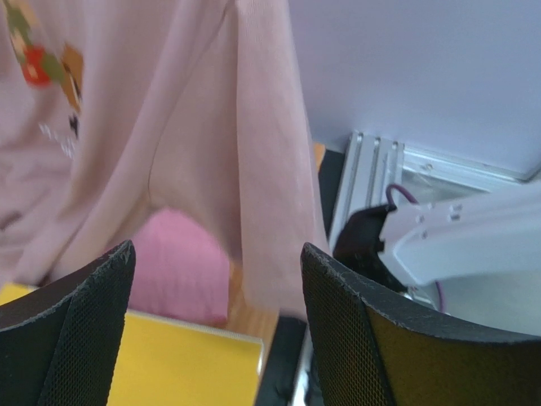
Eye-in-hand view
Prompt: How far is the yellow binder seen at (187, 364) displaced sideways from the gripper fingers, in centimeters? No need to be exact. Leave out the unit. Positive means right.
Response: -3

